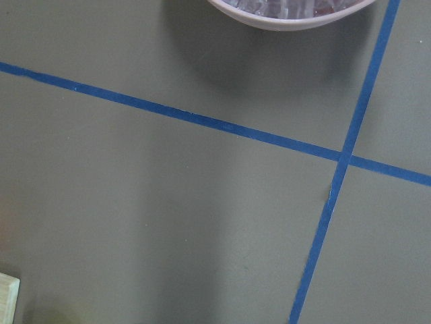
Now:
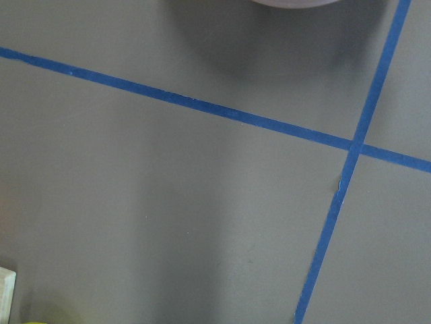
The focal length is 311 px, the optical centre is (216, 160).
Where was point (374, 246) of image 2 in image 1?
[363, 252]
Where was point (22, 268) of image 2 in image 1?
[26, 276]
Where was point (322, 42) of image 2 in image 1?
[311, 60]
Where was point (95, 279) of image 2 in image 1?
[97, 286]
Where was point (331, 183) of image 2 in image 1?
[322, 193]
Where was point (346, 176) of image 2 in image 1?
[336, 186]
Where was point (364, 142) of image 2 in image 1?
[353, 154]
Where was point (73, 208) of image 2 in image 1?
[76, 217]
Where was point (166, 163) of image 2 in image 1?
[165, 173]
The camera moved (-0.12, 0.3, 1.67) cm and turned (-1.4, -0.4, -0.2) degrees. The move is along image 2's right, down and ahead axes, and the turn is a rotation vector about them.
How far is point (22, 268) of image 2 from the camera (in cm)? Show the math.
Match in image 1: (26, 276)
Lens distortion: small
With the camera's turn undone = (26, 276) rotated by (1.4, 0.4, 0.2) degrees = (30, 266)
Disparity in x = 30 − 22 = 8 px, too small to triangulate
Estimated depth ≈ 34.6 cm
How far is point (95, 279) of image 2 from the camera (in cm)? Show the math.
Match in image 1: (97, 286)
Lens distortion: small
With the camera's turn undone = (97, 286) rotated by (1.4, 0.4, 0.2) degrees = (100, 277)
Disparity in x = 100 − 95 = 5 px, too small to triangulate
Estimated depth ≈ 33.8 cm
